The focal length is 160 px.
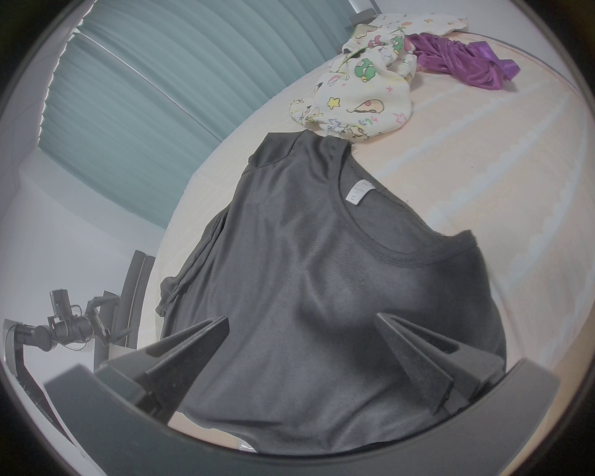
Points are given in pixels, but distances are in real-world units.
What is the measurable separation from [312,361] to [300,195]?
0.18m

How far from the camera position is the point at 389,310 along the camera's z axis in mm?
99

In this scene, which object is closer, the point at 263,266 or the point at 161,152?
the point at 263,266

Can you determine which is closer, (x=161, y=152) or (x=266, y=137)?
(x=266, y=137)

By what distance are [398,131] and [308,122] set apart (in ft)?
0.53

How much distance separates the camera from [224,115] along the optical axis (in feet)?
3.78

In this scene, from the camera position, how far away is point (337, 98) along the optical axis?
19.0 cm

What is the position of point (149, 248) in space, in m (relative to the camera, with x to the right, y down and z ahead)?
(-2.041, 0.139, 1.741)

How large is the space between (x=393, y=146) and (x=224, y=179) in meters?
0.47

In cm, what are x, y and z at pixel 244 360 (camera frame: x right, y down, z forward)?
(-5.8, 13.4, 14.6)

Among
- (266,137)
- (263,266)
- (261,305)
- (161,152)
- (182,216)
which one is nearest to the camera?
(261,305)

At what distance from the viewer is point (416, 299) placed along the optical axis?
0.299 ft

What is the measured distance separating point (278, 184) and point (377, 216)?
163 mm

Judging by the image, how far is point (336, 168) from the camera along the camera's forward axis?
0.614ft

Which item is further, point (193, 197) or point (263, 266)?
point (193, 197)

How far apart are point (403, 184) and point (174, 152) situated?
1.95 metres

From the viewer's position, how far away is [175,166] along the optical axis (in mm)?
1392

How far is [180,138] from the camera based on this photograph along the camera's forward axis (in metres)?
1.19

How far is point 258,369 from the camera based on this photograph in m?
0.13

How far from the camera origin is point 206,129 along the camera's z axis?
1.20 m

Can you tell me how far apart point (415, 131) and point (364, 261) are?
0.18 metres

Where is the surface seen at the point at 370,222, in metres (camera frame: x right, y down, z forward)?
(0.069, -0.015, 0.141)

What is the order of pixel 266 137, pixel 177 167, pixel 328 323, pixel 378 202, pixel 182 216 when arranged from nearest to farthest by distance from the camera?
1. pixel 328 323
2. pixel 378 202
3. pixel 266 137
4. pixel 182 216
5. pixel 177 167
